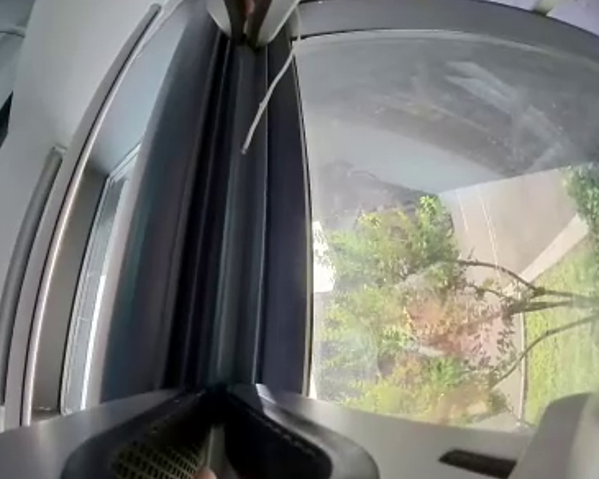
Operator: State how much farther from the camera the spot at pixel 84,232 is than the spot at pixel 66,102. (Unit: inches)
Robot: 5.7 inches
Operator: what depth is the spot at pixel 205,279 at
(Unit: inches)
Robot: 4.3 inches
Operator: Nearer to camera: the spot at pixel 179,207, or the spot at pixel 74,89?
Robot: the spot at pixel 179,207
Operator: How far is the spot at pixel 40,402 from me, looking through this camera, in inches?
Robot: 12.0 inches
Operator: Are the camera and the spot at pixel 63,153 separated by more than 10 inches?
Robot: yep
